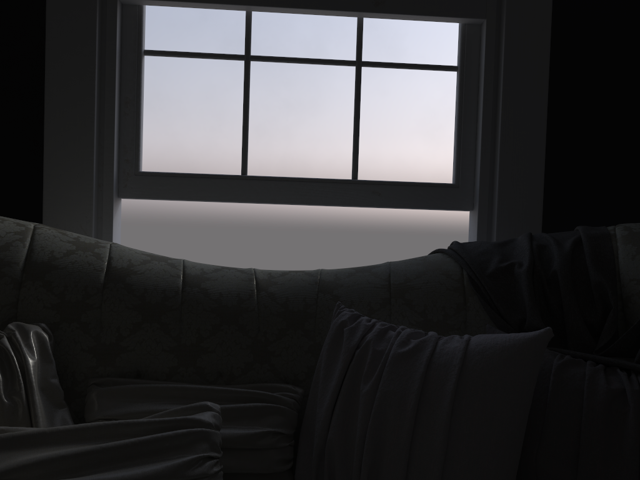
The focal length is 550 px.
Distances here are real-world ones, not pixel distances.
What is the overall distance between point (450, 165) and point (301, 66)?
0.70 meters

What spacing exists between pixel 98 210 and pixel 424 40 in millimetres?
1401

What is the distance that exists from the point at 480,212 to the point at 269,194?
81cm

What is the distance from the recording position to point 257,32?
2.12 meters

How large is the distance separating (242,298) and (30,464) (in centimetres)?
68

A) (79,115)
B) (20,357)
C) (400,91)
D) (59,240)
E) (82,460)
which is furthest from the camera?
(400,91)

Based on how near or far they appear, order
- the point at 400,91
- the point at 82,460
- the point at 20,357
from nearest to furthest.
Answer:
the point at 82,460
the point at 20,357
the point at 400,91

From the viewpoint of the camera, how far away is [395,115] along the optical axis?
7.09 ft

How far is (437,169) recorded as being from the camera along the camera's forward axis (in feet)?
7.15

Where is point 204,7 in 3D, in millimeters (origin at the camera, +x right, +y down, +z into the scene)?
(-429, -907, 2060)

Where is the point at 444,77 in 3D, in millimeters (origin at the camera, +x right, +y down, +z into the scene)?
(485, -680, 2167)

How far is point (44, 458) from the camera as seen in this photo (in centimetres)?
101

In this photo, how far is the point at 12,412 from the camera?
1.20m

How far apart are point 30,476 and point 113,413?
0.30m

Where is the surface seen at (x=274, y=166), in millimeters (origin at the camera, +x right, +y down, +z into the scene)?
(-177, -326, 2140)

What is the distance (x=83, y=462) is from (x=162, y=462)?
0.14 m

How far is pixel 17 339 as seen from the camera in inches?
50.8

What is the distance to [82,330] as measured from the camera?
4.74ft

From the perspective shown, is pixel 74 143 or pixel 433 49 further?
pixel 433 49

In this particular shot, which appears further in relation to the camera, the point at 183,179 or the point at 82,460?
the point at 183,179

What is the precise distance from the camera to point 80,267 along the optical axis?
150 centimetres

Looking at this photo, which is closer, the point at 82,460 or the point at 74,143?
the point at 82,460

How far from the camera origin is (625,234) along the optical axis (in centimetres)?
149
